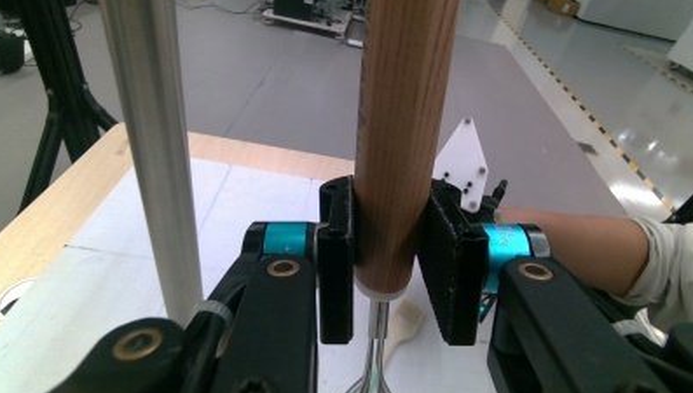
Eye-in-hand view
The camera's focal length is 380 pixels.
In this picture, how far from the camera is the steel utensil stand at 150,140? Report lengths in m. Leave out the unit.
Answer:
0.122
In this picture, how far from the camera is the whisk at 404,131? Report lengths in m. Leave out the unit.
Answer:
0.083
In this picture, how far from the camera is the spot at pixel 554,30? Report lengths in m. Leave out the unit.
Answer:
4.758
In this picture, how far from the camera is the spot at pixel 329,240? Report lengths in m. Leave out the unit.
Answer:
0.079
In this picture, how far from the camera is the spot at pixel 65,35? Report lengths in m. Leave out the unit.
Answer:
1.072
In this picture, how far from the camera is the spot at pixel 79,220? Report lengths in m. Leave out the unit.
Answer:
0.474
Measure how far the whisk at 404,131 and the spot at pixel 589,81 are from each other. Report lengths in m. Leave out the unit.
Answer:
4.146
